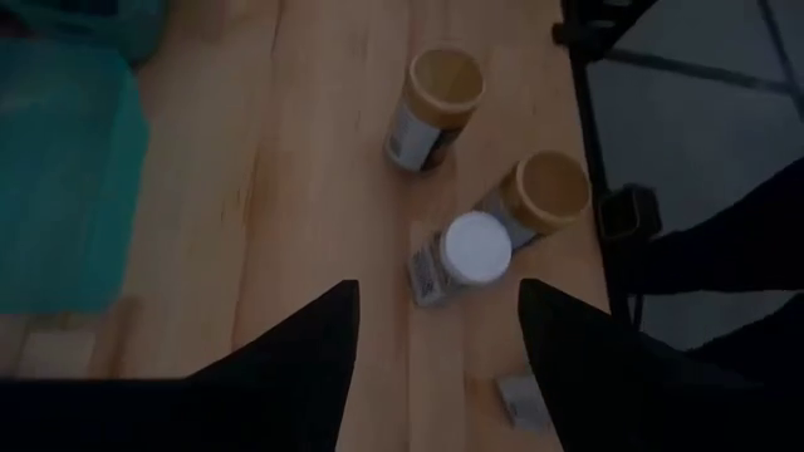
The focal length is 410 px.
How far are the gripper fingertips from the white-lidded spice jar located at column 461, row 259, in centimeters?
That's about 14.6 cm.

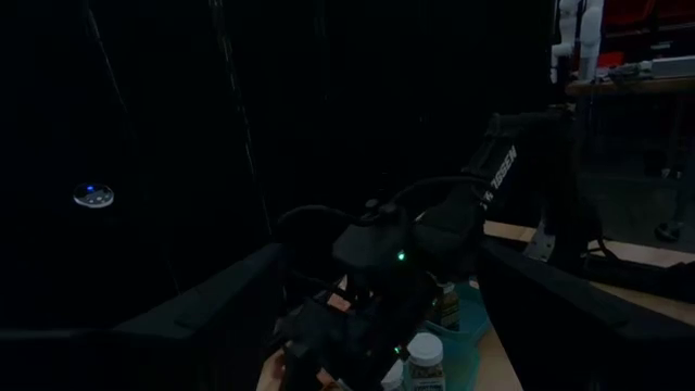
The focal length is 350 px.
How far are the gripper fingertips from the lid located at column 426, row 348, in centimeters?
That's about 37.1 cm.

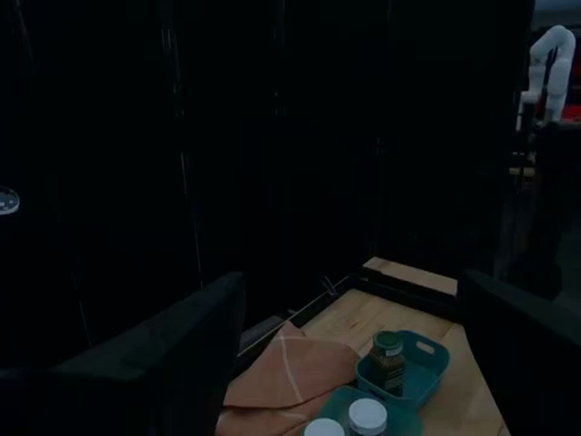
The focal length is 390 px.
How far are the gripper fingertips from the lid located at column 366, row 409, in centimeters?
That's about 41.1 cm.

